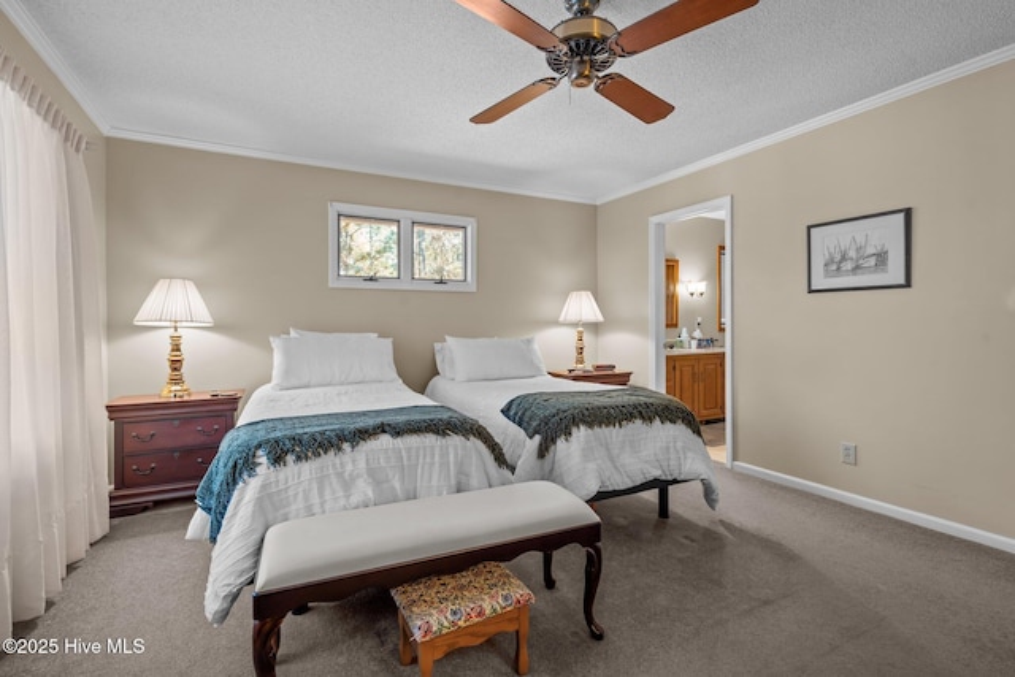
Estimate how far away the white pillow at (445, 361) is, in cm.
428.9
